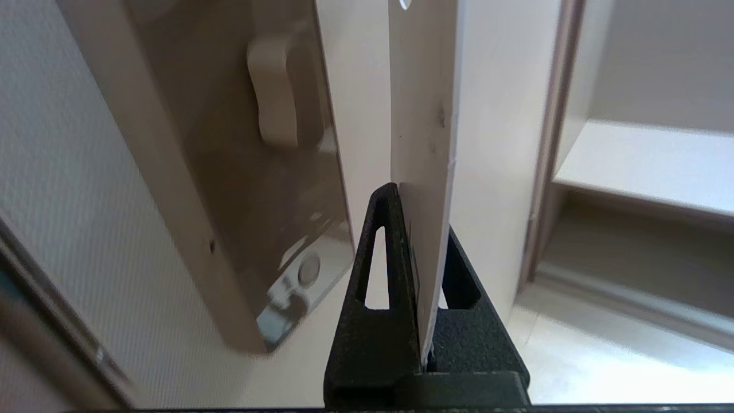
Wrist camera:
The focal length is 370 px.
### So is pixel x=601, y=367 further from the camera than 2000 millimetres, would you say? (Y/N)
N

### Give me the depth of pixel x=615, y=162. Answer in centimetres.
The depth is 110 centimetres.

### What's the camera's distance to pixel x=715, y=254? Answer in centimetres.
Approximately 126 centimetres.

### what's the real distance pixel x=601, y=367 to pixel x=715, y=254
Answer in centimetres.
I get 65 centimetres.

